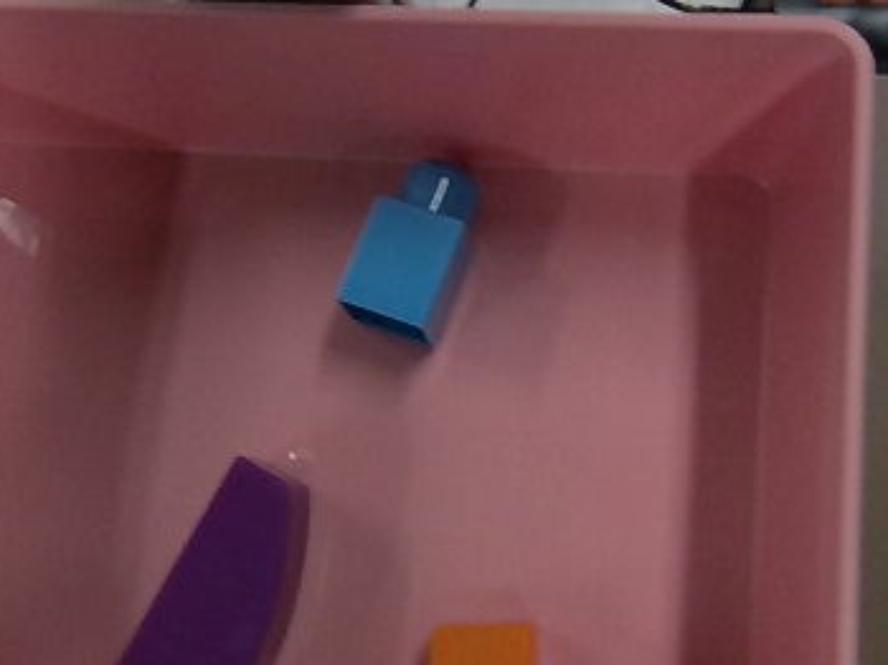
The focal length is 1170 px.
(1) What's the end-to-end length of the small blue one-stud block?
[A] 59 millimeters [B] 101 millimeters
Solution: [A]
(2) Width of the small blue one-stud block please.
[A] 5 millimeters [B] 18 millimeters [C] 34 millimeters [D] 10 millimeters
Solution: [C]
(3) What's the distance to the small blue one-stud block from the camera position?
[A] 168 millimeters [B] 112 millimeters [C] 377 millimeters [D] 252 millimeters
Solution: [C]
